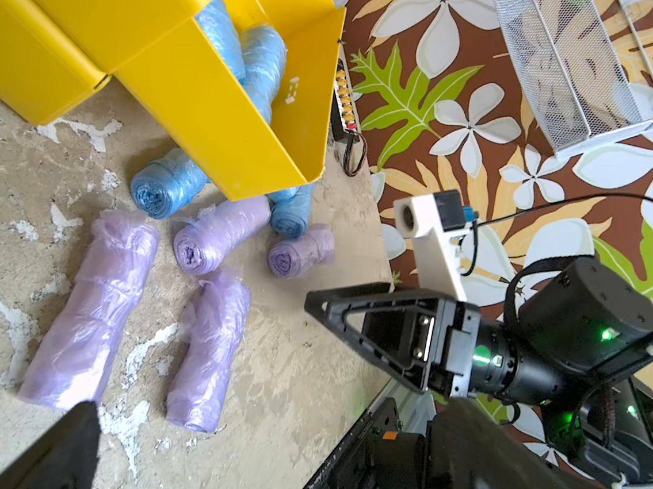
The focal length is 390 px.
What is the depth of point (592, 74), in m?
0.596
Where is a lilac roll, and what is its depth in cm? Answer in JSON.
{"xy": [72, 363], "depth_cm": 19.5}
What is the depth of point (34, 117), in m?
0.221
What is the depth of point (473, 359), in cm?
28.7
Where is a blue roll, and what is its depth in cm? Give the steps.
Pixel: (172, 178)
Edge pixels: (149, 163), (184, 206)
Apparent size = sqrt((184 - 149)**2 + (206 - 163)**2) = 55 px
True size ~ 3.7 cm
Distance from the camera = focal length * true size / apparent size = 390 * 3.7 / 55 = 26.2 cm
